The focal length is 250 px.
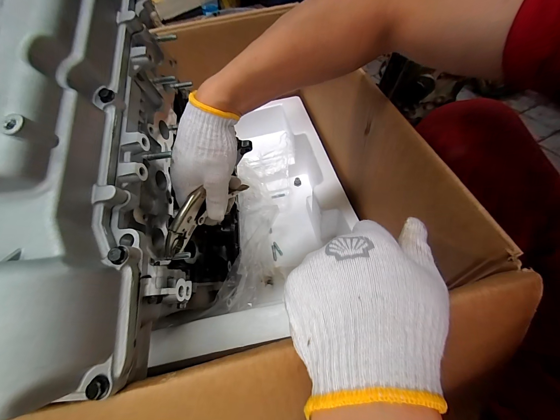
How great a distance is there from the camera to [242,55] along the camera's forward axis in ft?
0.841

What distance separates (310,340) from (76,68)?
28.1 centimetres

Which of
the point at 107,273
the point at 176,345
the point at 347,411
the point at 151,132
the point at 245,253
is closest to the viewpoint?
the point at 347,411

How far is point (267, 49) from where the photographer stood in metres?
0.257

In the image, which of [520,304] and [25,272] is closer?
[25,272]

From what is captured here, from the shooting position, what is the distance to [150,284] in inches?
7.65

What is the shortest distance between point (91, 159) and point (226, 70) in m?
0.155

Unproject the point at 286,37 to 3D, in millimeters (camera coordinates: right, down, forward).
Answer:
(7, -175, 250)

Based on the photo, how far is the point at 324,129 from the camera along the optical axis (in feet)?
2.084

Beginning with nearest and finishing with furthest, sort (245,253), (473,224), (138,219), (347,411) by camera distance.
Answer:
1. (347,411)
2. (473,224)
3. (138,219)
4. (245,253)

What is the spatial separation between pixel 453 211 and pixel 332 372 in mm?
217

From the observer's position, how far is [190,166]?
273 millimetres

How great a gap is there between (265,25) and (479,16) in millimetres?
597

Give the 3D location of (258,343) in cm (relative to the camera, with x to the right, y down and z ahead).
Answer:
(-3.3, 20.8, 38.2)

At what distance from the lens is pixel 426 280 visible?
0.158 m

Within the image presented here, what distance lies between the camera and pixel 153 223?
290 mm

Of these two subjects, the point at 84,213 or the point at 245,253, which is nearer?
the point at 84,213

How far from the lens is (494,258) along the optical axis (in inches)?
8.86

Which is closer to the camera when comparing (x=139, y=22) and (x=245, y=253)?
(x=139, y=22)

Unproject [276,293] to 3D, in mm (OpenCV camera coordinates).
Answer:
(-7, 188, 550)

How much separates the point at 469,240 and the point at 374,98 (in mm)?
241

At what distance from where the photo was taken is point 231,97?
26.0 cm
